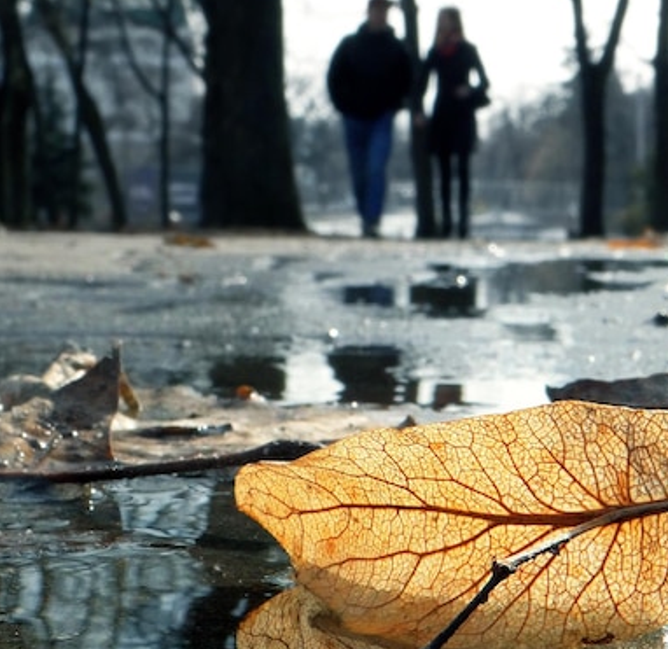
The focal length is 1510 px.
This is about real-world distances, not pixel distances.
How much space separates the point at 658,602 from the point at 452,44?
44.9 ft

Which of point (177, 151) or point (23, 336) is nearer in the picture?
point (23, 336)

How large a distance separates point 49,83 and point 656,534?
4407 cm

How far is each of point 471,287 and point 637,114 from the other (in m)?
64.4

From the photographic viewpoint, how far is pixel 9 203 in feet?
81.8

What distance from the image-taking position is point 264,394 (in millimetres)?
2827

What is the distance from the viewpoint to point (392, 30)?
13725 mm

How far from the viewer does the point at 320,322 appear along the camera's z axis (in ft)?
14.4

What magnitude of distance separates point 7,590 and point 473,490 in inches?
18.2

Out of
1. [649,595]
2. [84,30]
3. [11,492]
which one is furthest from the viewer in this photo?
[84,30]

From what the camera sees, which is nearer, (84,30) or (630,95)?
(84,30)

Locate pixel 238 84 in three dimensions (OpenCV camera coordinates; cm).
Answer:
(-97, -244, 1560)

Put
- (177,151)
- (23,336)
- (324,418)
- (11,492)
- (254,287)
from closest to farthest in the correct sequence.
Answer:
(11,492) → (324,418) → (23,336) → (254,287) → (177,151)

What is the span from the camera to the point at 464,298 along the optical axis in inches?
215

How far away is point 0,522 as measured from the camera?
5.30 ft

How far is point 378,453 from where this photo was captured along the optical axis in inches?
43.9

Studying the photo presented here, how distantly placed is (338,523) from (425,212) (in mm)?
19644

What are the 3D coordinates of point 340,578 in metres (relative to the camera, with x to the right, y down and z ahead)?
(0.00, 0.19, 1.14)

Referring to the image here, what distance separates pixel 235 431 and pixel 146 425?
0.45 ft

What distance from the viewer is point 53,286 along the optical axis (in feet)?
19.5

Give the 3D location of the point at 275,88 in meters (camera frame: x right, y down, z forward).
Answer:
(-0.60, -2.42, 15.66)

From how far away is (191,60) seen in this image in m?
31.6

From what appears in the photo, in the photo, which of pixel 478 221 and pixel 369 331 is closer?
pixel 369 331
